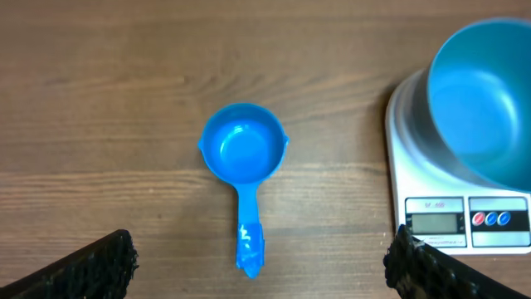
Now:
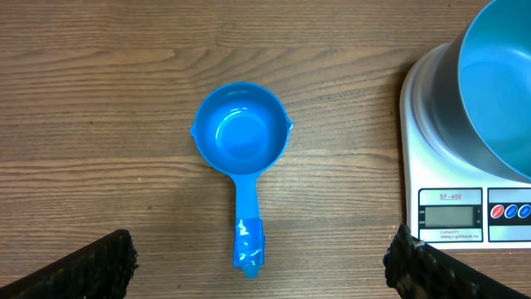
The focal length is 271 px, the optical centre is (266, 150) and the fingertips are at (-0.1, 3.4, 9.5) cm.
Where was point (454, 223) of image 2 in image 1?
[439, 230]
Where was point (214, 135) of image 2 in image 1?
[219, 149]
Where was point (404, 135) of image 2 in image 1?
[390, 149]
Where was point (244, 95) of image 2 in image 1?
[245, 114]
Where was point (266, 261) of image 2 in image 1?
[266, 266]
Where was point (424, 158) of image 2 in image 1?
[409, 169]
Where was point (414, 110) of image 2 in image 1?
[398, 126]
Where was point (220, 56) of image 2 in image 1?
[225, 81]
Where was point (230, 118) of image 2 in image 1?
[233, 134]
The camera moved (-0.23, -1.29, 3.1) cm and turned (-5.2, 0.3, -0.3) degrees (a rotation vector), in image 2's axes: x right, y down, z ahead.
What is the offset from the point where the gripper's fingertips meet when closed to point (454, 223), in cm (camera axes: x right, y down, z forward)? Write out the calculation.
Match in image 1: (439, 230)
Lens distortion: small
Without the rotation = (439, 230) rotated by (5.2, -0.3, 0.3) degrees = (433, 205)
Parallax in x = 433 - 454 = -21 px
Pixels from centre = 433 - 266 = 167 px
Depth = (focal length × move right - pixels from centre × move ahead) / parallax = (271 × (-0.23) - 167 × 3.1) / (-21) = (-62.33 - 517.7) / (-21) = -580.03 / (-21) = 27.6 cm
Right of the camera ≈ 19.4 cm
Down from the camera ≈ 7.6 cm
From the fingertips = (right, down, depth) - fingertips = (19.4, 7.6, 27.6) - (-0.1, 3.4, 9.5) = (19.5, 4.2, 18.1) cm
If I closed now, would that point be between the fingertips? no
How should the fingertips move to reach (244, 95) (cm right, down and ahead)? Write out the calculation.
Match in image 1: (245, 114)
Lens distortion: small
Without the rotation = (245, 114) rotated by (5.2, -0.3, 0.3) degrees = (243, 88)
Parallax in y = 88 - 95 = -7 px, too small to triangulate
Estimated depth ≈ 26.5 cm
Right of the camera = (x - centre x) × depth / focal length = (244 - 266) × 26.5 / 271 = -2.2 cm
Down from the camera = (y - centre y) × depth / focal length = (95 - 150) × 26.5 / 271 = -5.4 cm
From the fingertips = (right, down, depth) - fingertips = (-2.2, -5.4, 26.5) - (-0.1, 3.4, 9.5) = (-2.1, -8.8, 17.0) cm
If I closed now, would that point be between the fingertips? no
